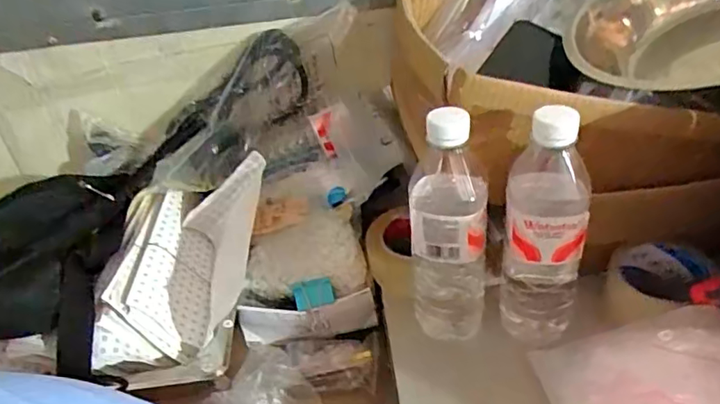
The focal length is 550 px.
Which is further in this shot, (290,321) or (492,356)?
(290,321)

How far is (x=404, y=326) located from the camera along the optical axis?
560 mm

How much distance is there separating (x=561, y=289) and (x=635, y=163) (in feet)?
0.439

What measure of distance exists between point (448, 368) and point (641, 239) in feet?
0.732

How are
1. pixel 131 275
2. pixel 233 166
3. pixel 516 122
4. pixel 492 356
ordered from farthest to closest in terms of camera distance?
pixel 233 166, pixel 131 275, pixel 492 356, pixel 516 122

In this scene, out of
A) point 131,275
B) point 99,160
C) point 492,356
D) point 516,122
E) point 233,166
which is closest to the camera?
point 516,122

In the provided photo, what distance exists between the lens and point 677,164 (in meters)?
0.498

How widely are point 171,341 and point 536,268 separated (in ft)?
1.201

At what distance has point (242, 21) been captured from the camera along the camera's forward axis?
2.405 ft

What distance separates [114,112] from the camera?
75.6 centimetres

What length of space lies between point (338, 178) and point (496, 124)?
0.301 meters

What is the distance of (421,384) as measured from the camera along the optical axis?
0.508 meters

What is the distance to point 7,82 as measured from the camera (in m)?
0.731

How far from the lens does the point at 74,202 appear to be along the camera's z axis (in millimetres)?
613

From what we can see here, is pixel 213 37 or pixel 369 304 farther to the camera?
pixel 213 37

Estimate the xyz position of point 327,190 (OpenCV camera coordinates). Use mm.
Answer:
(-42, -15, 707)

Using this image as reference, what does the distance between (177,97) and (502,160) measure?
0.465m

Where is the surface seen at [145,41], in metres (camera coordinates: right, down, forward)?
(-0.280, -0.210, 0.716)

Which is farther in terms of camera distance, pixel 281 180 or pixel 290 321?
pixel 281 180

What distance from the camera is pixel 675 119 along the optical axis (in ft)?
1.503

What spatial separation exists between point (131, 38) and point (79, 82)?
9.7 centimetres

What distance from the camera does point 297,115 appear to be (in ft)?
2.317

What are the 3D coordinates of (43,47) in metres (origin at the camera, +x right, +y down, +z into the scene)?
(-0.407, -0.199, 0.705)
